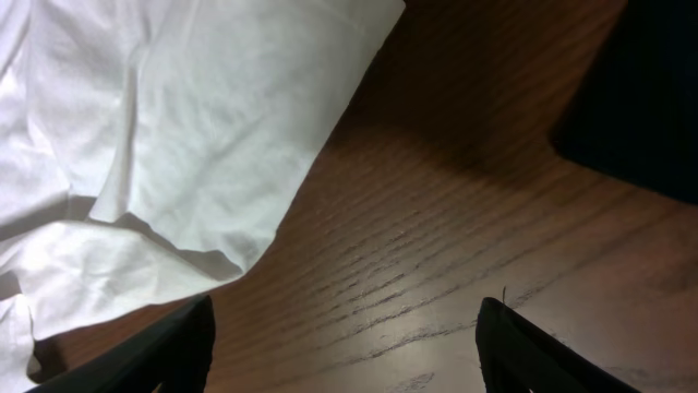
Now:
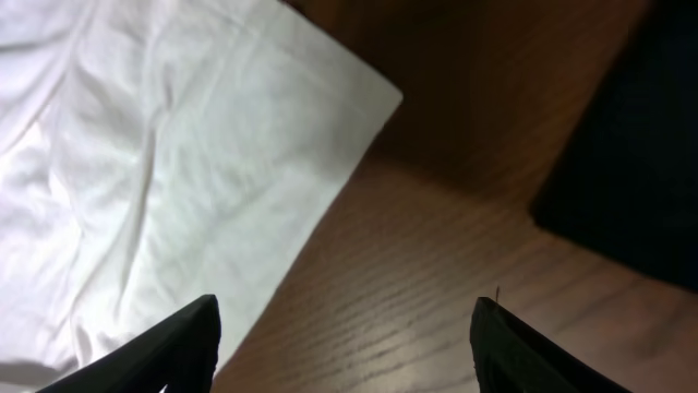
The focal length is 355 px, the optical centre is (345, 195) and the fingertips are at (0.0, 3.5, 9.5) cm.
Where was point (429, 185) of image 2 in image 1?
[436, 112]
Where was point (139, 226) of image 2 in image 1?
[127, 174]
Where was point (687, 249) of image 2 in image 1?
out of view
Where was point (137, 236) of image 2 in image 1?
[127, 184]
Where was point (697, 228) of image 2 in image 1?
out of view
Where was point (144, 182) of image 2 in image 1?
[129, 127]
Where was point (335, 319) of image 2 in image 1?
[338, 264]
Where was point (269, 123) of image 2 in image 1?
[258, 50]
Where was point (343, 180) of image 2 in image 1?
[341, 109]
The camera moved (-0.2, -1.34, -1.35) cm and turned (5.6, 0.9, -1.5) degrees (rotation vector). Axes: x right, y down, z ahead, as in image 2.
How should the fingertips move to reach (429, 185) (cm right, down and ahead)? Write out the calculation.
In image 1: (436, 112)
Lens distortion: small
Without the rotation = (436, 112) rotated by (-5.6, -0.9, 1.5) degrees = (430, 150)
Disparity in y = 150 - 185 = -35 px
Pixels from centre = 150 - 195 = -45 px
Depth = (focal length * move down - pixels from centre * move ahead) / disparity = (355 * (-1.34) - (-45) * (-1.35)) / (-35) = (-475.7 - 60.75) / (-35) = -536.45 / (-35) = 15.3 cm
Right of the camera = (x - centre x) * depth / focal length = (429 - 345) * 15.3 / 355 = 3.6 cm
Down from the camera = (y - centre y) * depth / focal length = (185 - 195) * 15.3 / 355 = -0.4 cm
Offset = (right, down, depth) - fingertips = (3.6, -0.4, 15.3) - (0.0, 3.5, 9.5) = (3.6, -3.9, 5.8) cm
Between the fingers? no
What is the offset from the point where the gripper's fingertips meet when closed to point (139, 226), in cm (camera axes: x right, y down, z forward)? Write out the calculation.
In image 1: (127, 174)
Lens distortion: small
Without the rotation = (127, 174) rotated by (-5.6, -0.9, 1.5) degrees = (120, 203)
Disparity in y = 203 - 226 = -23 px
Pixels from centre = 203 - 195 = 8 px
Depth = (focal length * move down - pixels from centre * move ahead) / disparity = (355 * (-1.34) - 8 * (-1.35)) / (-23) = (-475.7 - (-10.8)) / (-23) = -464.9 / (-23) = 20.2 cm
Right of the camera ~ -11.9 cm
Down from the camera ~ 1.8 cm
Offset = (right, down, depth) - fingertips = (-11.9, 1.8, 20.2) - (0.0, 3.5, 9.5) = (-11.9, -1.7, 10.7) cm
Between the fingers? no
